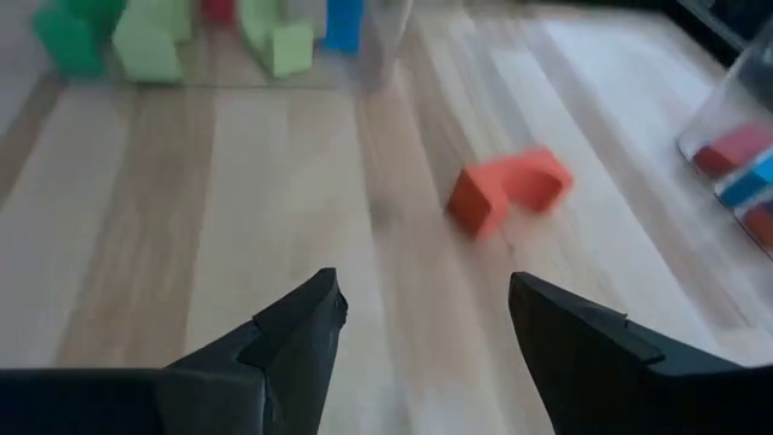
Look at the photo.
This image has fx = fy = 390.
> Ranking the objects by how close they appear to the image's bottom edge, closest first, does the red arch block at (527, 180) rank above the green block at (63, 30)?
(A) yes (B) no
A
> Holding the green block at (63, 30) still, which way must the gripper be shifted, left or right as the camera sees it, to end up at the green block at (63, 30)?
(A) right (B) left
B
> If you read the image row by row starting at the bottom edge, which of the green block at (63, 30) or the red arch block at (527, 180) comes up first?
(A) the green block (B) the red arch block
B
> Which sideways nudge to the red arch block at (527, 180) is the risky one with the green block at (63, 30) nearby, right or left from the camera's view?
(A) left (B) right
A
